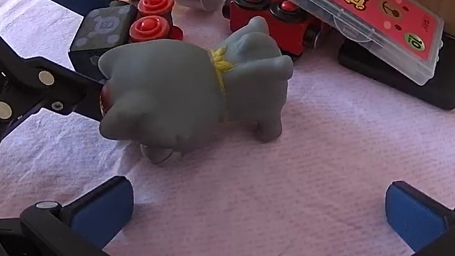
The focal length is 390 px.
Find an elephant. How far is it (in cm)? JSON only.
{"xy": [189, 84], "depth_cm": 14.1}
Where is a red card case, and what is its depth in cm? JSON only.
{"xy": [357, 6], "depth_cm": 18.1}
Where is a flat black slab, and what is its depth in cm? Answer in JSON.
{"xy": [447, 74], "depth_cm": 19.0}
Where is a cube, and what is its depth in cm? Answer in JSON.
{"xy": [100, 34], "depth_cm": 16.6}
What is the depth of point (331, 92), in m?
0.191
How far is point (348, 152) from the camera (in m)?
0.167
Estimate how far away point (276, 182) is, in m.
0.157
